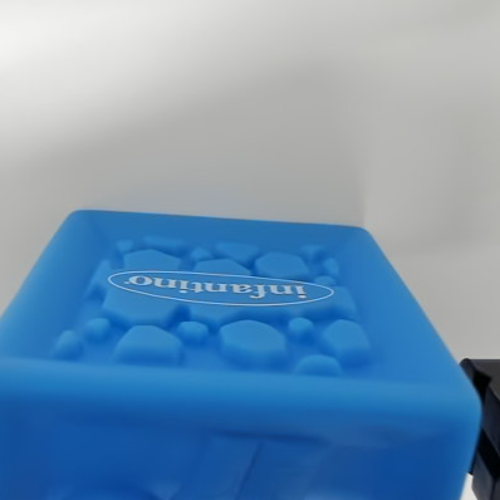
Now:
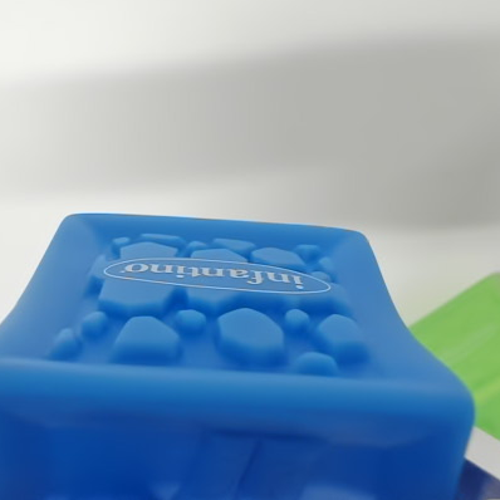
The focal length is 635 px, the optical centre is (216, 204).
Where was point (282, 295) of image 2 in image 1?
moved
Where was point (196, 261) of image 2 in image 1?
moved
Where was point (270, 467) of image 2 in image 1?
moved
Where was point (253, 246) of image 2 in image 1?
moved
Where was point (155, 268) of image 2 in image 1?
moved
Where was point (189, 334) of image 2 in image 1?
moved
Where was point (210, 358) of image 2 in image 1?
moved
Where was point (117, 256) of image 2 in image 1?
moved
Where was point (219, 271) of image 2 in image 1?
moved
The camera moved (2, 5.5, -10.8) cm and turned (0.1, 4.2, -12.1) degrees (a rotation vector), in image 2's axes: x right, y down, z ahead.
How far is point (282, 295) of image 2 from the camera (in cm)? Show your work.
Match in image 1: it moved, so can't triangulate
Depth ≈ 8.8 cm
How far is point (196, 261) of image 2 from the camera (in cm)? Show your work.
Match in image 1: it moved, so can't triangulate
Depth ≈ 9.6 cm
